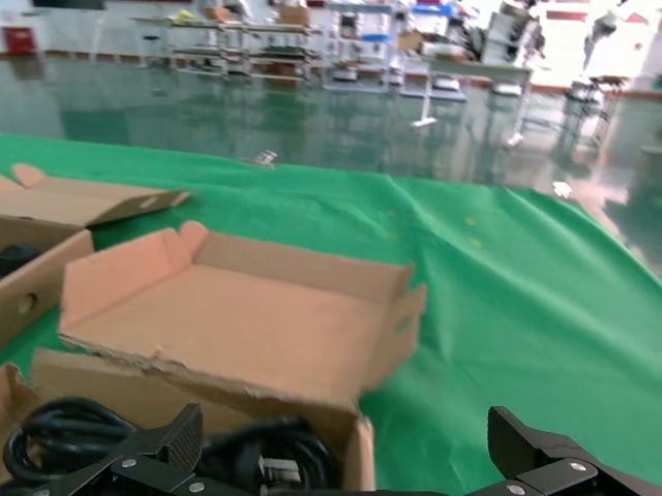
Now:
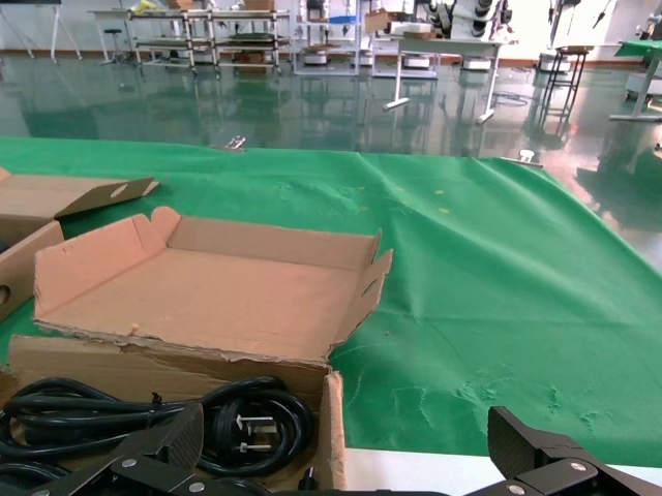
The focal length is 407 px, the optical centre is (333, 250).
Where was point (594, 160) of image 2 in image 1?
[623, 192]
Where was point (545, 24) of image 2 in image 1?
[580, 52]
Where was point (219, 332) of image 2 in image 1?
[244, 361]
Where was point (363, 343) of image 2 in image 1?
[390, 384]
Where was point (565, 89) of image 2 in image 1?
[597, 118]
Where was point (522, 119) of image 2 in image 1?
[551, 146]
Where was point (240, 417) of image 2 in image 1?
[262, 459]
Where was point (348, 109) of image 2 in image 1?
[373, 125]
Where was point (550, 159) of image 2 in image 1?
[578, 188]
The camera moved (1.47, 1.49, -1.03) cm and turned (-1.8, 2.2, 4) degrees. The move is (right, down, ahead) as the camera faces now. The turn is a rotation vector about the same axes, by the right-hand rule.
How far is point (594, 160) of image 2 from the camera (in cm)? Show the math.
In image 1: (623, 192)
Lens distortion: small
Corrected for the turn = (623, 192) rotated by (1.8, -2.2, -4) degrees = (597, 161)
Disparity in x = 597 - 594 = 3 px, too small to triangulate
Depth ≈ 258.1 cm
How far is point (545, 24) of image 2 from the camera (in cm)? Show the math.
In image 1: (580, 52)
Lens distortion: small
Corrected for the turn = (580, 52) rotated by (1.8, -2.2, -4) degrees = (548, 24)
Disparity in x = 548 - 545 = 3 px, too small to triangulate
Depth ≈ 404.7 cm
